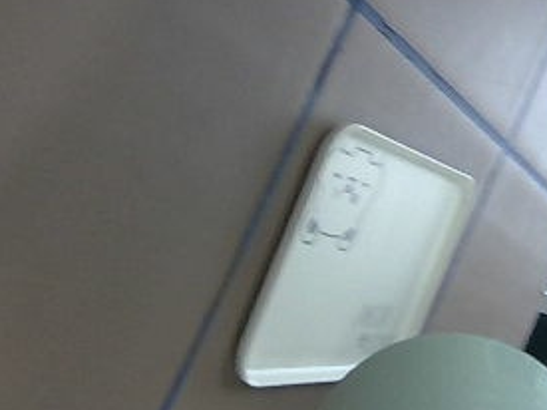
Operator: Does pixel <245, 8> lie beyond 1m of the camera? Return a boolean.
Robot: false
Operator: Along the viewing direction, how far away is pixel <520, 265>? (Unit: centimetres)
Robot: Close to 120.0cm.
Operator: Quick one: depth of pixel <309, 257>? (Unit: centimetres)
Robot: 75.3cm or so.
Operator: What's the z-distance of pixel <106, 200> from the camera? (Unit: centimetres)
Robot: Pixel <106, 200> sits about 55.0cm away.
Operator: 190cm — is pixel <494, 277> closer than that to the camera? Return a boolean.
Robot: true
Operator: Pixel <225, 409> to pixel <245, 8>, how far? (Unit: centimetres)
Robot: Around 31.9cm.
